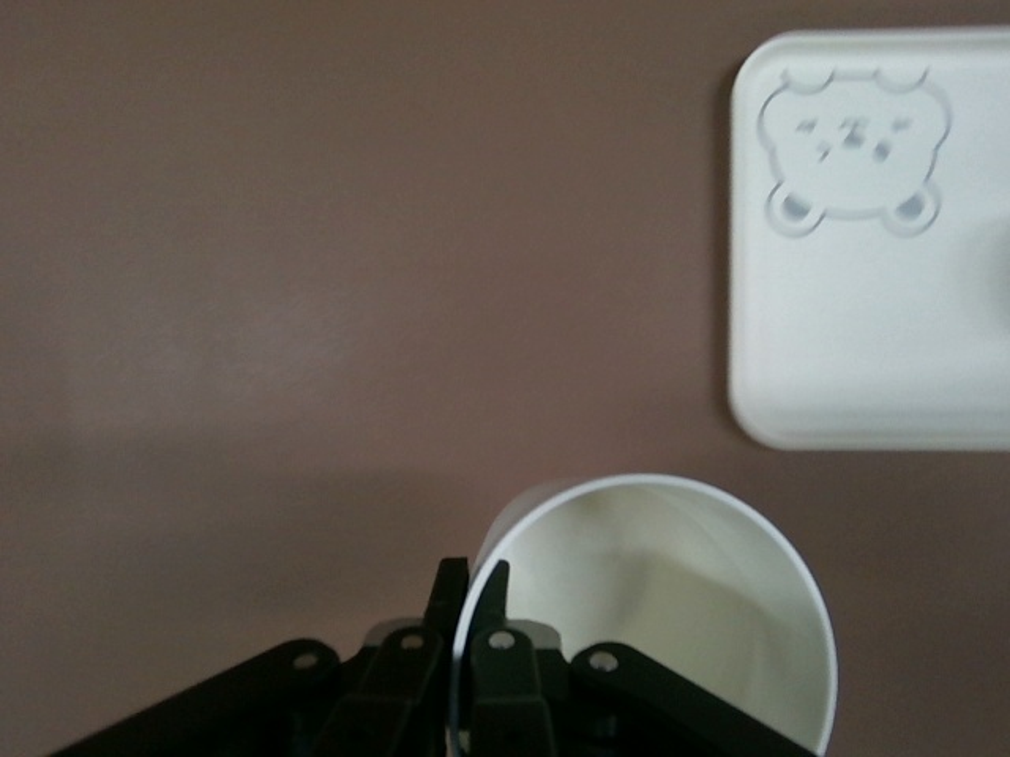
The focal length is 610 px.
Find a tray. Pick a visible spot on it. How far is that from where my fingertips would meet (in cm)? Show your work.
Where the fingertips would meet: pixel (471, 616), depth ≈ 16.4 cm
Tray: pixel (884, 347), depth ≈ 33.4 cm
Ahead = object depth - fingertip depth = 33.4 - 16.4 = 17.0 cm
Right of the fingertips ≈ 21.6 cm
Down from the fingertips ≈ -8.3 cm
Distance = sqrt(ahead^2 + right^2 + down^2) = sqrt(17.0^2 + 21.6^2 + (-8.3)^2) = 28.7 cm
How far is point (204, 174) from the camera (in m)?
0.349
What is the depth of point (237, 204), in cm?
34.9
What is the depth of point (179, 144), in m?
0.349
